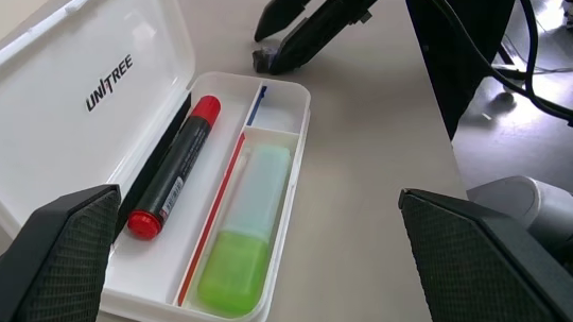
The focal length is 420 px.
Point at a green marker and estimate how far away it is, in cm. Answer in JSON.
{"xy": [235, 274], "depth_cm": 19.7}
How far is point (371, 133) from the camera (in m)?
0.28
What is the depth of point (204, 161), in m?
0.26
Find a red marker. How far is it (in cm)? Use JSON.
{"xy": [146, 220], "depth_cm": 21.3}
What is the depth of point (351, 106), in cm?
30.8
